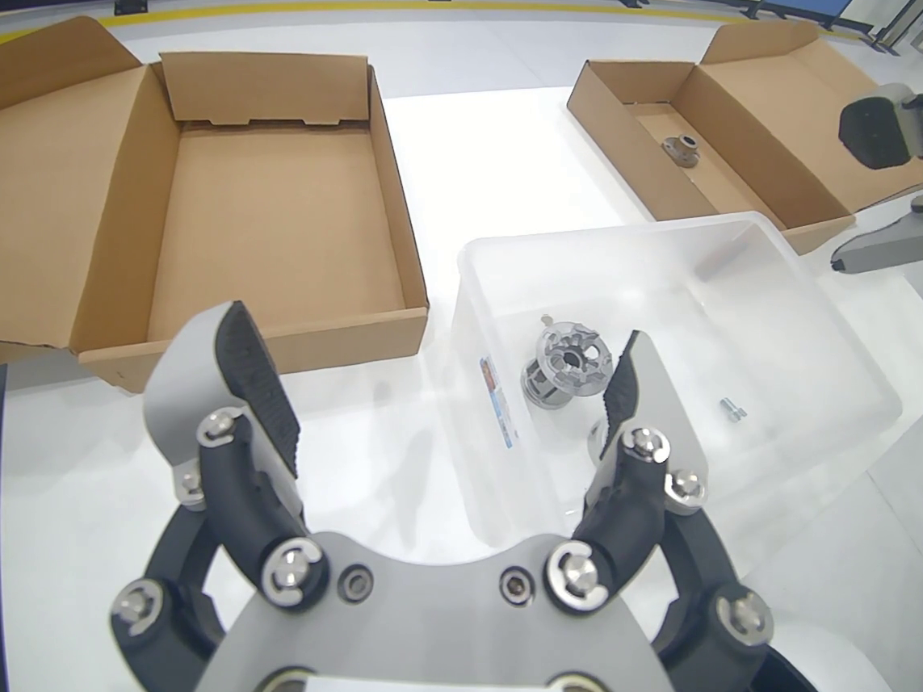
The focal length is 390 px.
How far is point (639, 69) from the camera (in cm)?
50.1
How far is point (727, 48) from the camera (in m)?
0.507
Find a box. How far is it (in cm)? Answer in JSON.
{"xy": [92, 197], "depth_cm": 28.1}
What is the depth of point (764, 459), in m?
0.315
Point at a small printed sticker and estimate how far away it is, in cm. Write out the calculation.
Position in the image: (498, 401)
Opposite edges: (483, 357), (513, 446)
Apparent size = √((513 − 483)² + (446 − 357)²) = 94 px
Actual size ≈ 5.6 cm
Depth = focal length × actual size ÷ apparent size = 390 × 5.6 ÷ 94 = 23.2 cm
